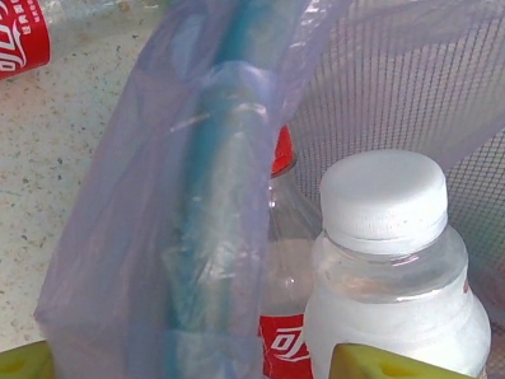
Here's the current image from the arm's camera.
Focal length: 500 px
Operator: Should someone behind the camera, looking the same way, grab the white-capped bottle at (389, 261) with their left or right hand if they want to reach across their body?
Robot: Left
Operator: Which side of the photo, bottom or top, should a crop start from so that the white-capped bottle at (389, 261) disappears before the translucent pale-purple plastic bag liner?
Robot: Bottom
